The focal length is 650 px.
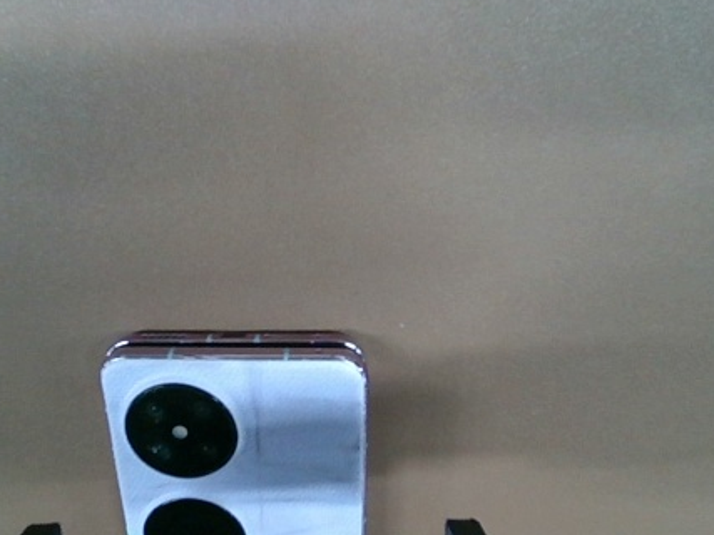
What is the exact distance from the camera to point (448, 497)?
0.202 m

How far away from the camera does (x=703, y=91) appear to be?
0.527ft

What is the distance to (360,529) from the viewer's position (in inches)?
7.35

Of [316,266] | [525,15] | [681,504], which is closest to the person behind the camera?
[525,15]

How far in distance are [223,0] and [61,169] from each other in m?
0.060

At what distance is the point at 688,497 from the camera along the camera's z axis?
0.202m

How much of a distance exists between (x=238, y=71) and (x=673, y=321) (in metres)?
0.132

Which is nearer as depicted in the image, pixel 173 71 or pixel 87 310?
pixel 173 71

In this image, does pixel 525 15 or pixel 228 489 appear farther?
pixel 228 489

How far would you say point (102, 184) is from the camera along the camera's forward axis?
0.541 ft

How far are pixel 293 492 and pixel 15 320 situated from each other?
0.094 metres

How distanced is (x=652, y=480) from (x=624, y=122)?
0.109 metres

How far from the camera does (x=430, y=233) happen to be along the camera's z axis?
6.75 inches

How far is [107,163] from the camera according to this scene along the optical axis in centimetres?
16.3

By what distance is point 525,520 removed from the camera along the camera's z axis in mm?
205

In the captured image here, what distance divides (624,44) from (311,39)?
7.2 cm

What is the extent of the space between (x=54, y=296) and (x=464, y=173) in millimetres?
117

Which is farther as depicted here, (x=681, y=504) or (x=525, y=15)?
(x=681, y=504)

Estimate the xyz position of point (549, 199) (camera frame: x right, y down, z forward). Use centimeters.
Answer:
(4.8, -1.7, 16.9)

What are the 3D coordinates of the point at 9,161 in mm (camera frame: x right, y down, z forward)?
(-90, -28, 162)

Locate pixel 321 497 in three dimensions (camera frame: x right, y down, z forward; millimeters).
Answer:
(-10, 66, 181)

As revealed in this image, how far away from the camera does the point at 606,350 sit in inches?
7.24

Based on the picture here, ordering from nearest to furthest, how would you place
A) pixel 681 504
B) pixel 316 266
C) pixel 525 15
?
pixel 525 15, pixel 316 266, pixel 681 504
